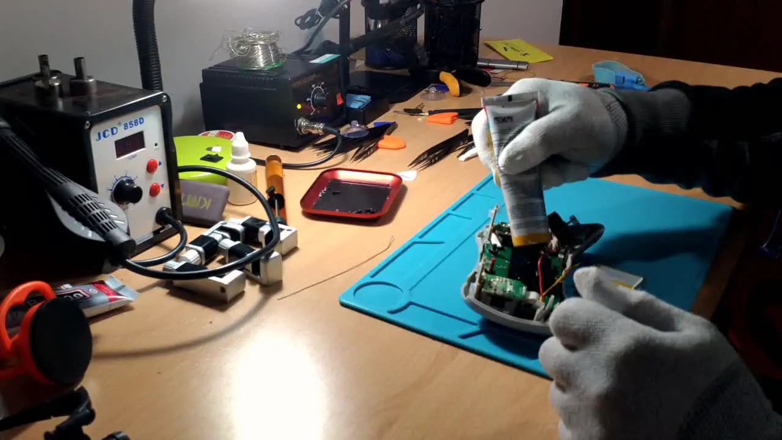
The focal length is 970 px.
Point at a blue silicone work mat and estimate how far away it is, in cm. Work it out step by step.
Pixel: (624, 247)
Endpoints: (343, 303), (727, 222)
Apparent size = √((727 - 343)² + (303 - 222)²) = 392 px
Real size ≈ 35.7 cm
Depth = focal length · real size / apparent size = 970 · 35.7 / 392 = 88.3 cm
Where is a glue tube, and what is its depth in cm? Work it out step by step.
Pixel: (523, 183)
Endpoints: (506, 95), (531, 244)
Apparent size = √((531 - 506)² + (244 - 95)²) = 151 px
Real size ≈ 13.0 cm
Depth = focal length · real size / apparent size = 970 · 13.0 / 151 = 83.5 cm
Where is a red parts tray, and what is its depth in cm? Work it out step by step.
Pixel: (352, 194)
Endpoints: (301, 198), (399, 189)
Apparent size = √((399 - 301)² + (198 - 189)²) = 98 px
Real size ≈ 10.0 cm
Depth = focal length · real size / apparent size = 970 · 10.0 / 98 = 99.0 cm
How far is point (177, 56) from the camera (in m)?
1.178
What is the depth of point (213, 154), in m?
1.012
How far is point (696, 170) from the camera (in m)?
0.953
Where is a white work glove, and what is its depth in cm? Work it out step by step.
Pixel: (558, 133)
Endpoints: (479, 149), (625, 119)
Apparent size = √((625 - 479)² + (149 - 119)²) = 149 px
Real size ≈ 13.3 cm
Depth = focal length · real size / apparent size = 970 · 13.3 / 149 = 86.6 cm
